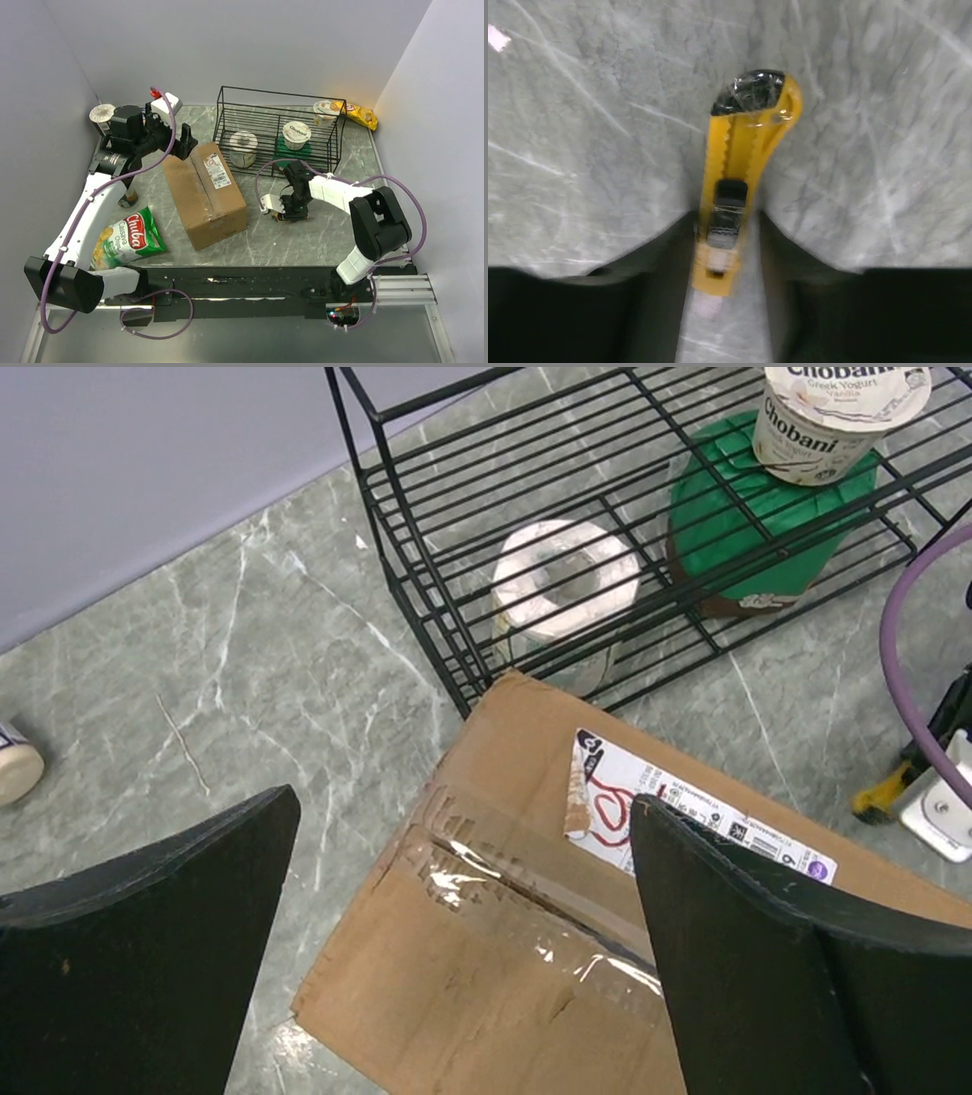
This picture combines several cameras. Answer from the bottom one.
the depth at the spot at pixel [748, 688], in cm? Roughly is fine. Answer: 49 centimetres or so.
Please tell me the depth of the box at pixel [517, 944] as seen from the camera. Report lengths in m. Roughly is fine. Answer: 0.24 metres.
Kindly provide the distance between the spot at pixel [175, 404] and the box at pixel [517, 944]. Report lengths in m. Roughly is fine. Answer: ~0.47 metres
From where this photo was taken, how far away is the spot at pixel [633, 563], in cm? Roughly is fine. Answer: I'd say 41 centimetres.
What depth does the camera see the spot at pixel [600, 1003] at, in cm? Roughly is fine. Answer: That's 24 centimetres.
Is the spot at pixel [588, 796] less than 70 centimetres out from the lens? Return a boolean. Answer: true
